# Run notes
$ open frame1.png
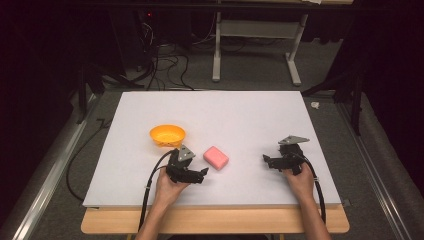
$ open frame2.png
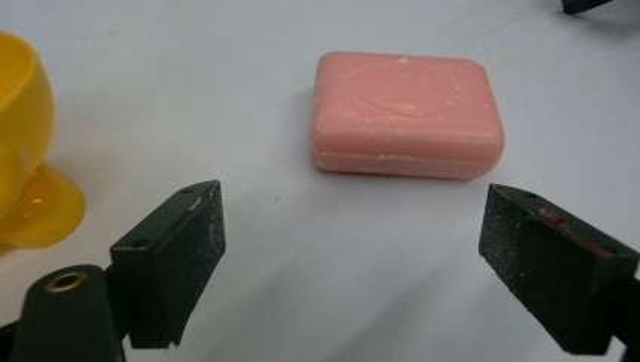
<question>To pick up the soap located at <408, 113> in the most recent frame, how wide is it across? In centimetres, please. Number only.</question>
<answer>7.3</answer>
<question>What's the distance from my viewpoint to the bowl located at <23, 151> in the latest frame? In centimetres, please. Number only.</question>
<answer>9.5</answer>
